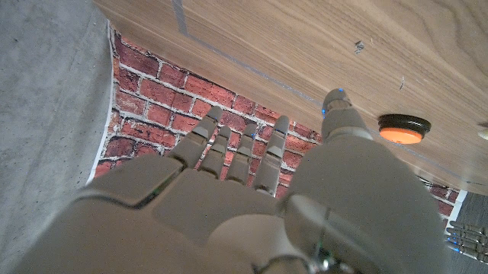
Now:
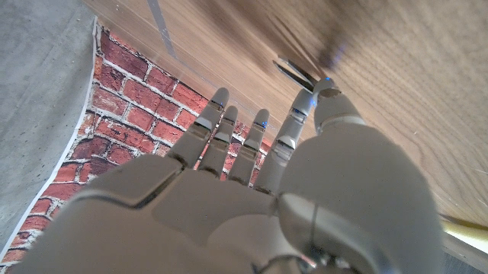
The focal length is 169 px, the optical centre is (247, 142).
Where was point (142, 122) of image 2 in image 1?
[161, 118]
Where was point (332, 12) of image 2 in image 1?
out of view
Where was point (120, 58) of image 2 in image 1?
[132, 60]
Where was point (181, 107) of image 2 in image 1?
[194, 98]
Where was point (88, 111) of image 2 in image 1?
[113, 110]
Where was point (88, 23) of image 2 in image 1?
[103, 28]
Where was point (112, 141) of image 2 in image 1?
[137, 141]
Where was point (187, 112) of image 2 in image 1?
[201, 101]
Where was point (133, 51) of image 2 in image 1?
[144, 51]
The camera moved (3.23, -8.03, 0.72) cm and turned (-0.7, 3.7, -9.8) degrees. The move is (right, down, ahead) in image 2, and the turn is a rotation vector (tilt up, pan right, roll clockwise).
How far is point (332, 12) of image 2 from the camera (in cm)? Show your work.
Match in image 1: out of view, so can't triangulate
Depth by eye ≈ 9.2 cm
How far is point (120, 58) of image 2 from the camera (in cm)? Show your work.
Match in image 1: (132, 60)
Lens distortion: small, but non-square pixels can throw off triangulation
Depth by eye ≈ 53.7 cm
